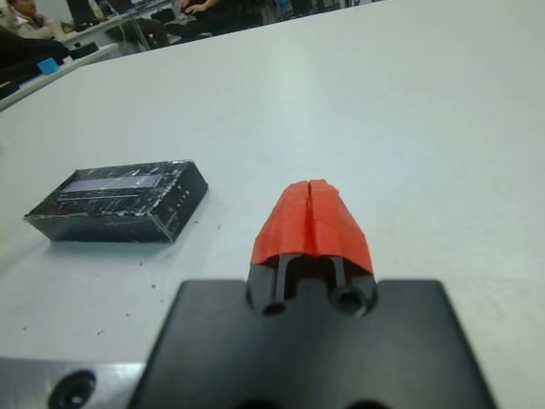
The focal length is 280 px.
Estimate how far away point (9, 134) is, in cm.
47.0
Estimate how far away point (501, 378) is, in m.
0.089
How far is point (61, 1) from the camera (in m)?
2.561
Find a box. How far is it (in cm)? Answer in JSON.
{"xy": [137, 203], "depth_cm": 17.2}
